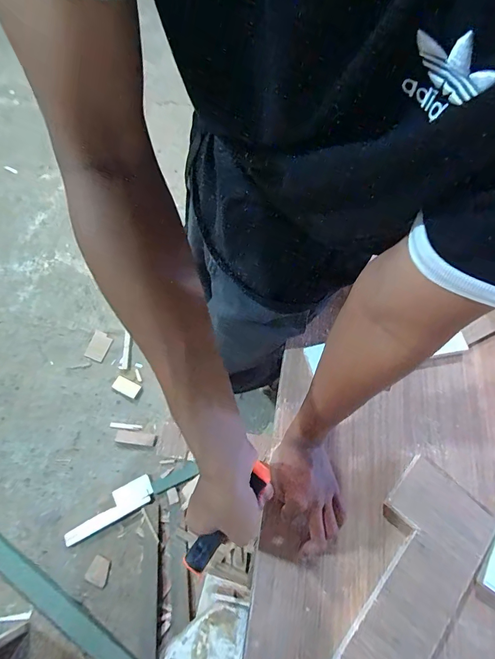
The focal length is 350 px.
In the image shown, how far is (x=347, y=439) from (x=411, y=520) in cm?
12.6

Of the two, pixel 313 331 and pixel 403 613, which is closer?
pixel 403 613

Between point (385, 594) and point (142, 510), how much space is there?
860mm

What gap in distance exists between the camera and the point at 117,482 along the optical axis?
1126 millimetres

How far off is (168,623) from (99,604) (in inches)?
7.97

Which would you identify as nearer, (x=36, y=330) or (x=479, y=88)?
(x=479, y=88)

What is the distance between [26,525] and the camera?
41.73 inches

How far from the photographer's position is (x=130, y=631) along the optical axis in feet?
3.170

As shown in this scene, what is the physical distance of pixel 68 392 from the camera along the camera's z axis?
4.068ft

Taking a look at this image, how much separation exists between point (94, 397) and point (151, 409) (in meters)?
0.207

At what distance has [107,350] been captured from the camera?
1.320 metres

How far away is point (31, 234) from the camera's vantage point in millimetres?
1511

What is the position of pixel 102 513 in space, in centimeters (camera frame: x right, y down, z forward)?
(-44.4, 56.4, 108.0)

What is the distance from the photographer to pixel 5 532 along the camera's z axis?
104.4 cm

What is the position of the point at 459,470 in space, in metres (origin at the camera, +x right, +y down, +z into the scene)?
(0.302, 0.201, 0.504)

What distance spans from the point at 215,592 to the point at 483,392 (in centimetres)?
82.9

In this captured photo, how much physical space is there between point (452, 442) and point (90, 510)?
1.042 meters

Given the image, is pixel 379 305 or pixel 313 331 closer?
pixel 379 305

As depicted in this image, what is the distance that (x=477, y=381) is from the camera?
566 millimetres

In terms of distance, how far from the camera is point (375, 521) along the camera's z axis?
472mm

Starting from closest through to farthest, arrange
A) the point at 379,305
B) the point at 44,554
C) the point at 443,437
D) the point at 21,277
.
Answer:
the point at 379,305 < the point at 443,437 < the point at 44,554 < the point at 21,277

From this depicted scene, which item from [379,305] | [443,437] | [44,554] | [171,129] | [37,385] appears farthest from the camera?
[37,385]

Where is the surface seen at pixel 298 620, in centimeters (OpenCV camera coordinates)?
(6.1, 35.1, 42.5)
